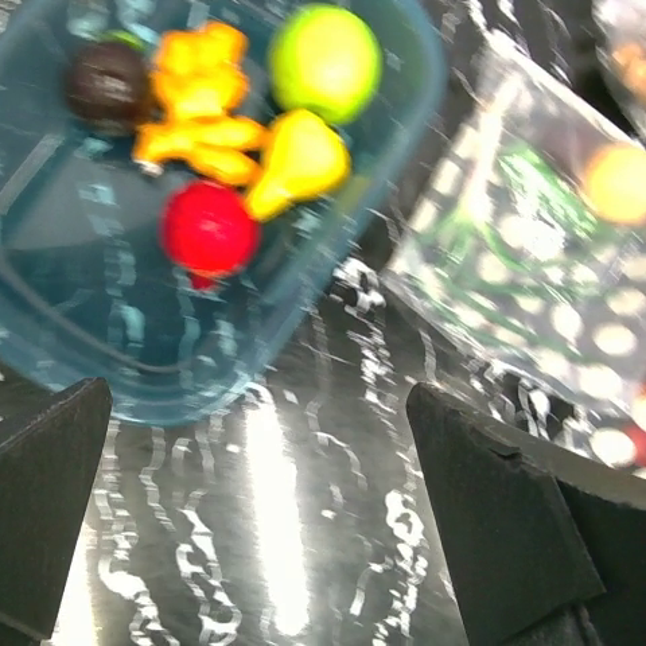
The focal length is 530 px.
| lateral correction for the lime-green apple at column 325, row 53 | 4.2 cm to the right |
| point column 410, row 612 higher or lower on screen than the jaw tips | Lower |
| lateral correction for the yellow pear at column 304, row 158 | Right |
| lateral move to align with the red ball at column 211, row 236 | 3.5 cm to the left |
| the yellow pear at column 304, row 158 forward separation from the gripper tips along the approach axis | 25.4 cm |
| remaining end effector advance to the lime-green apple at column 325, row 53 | 30.4 cm |
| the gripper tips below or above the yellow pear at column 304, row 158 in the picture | Below |
